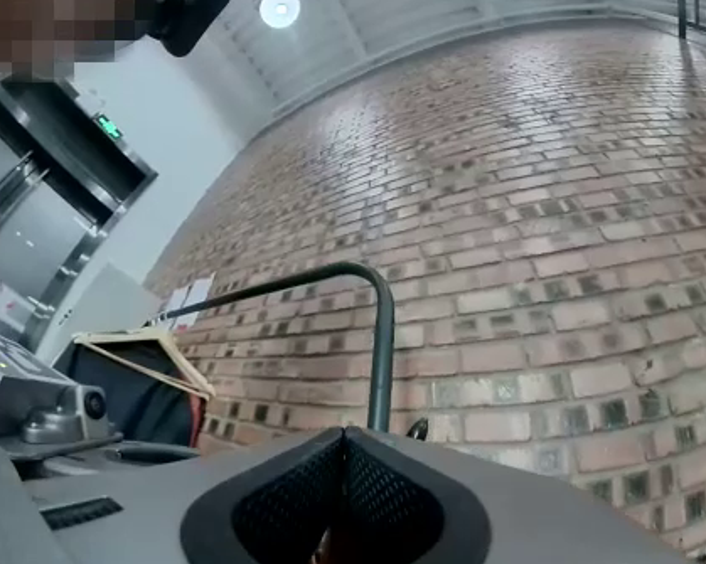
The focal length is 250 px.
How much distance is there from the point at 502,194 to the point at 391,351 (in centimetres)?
61.2

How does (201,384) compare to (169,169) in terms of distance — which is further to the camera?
(169,169)

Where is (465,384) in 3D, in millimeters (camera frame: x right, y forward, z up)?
(208, 423, -187)

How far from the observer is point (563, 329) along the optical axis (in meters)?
0.391

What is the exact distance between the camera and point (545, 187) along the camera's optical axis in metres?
0.592

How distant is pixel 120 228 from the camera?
193.2 cm

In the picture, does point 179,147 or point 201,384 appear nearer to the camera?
point 201,384

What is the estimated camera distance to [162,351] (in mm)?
671

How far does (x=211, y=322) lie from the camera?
3.102ft

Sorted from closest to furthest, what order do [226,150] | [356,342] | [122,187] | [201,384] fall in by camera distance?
[356,342] < [201,384] < [122,187] < [226,150]

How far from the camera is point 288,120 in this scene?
3.113 meters

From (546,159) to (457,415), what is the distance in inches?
31.15

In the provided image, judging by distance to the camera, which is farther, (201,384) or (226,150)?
(226,150)

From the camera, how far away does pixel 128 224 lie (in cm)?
201.4

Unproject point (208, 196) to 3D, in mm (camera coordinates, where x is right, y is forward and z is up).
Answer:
(-1619, 2562, 980)

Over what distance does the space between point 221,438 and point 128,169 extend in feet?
9.636

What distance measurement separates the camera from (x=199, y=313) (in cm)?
104.0

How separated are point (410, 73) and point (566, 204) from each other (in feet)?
7.584

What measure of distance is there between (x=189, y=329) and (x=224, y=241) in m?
0.591

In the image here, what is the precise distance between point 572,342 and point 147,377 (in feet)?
3.422

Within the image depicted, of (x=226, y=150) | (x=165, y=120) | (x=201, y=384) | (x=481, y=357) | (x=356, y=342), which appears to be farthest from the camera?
(x=226, y=150)

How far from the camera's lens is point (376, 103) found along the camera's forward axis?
1.731m

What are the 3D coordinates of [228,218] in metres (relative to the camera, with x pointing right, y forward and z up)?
(-0.862, 1.640, 0.452)
